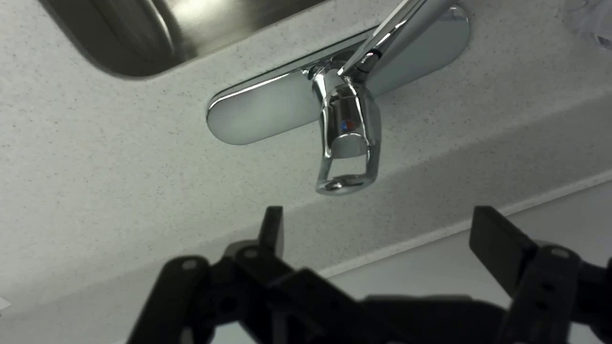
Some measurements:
Tell me the distance from the viewpoint to the shiny chrome faucet at (x=351, y=103). A rough figure will do.
263 mm
how far away is the shiny chrome faucet at (x=351, y=103) from the spot at pixel (x=91, y=233)
A rough figure will do.
343 mm
need distance the spot at pixel (x=441, y=168) to the spot at pixel (x=382, y=63)
A rough figure will do.
174 mm
How far into the scene is the spot at pixel (x=210, y=19), counting from the camera? A rough figure will do.
413 mm
Report the depth value at the spot at pixel (x=382, y=63). A rough figure will do.
264 mm
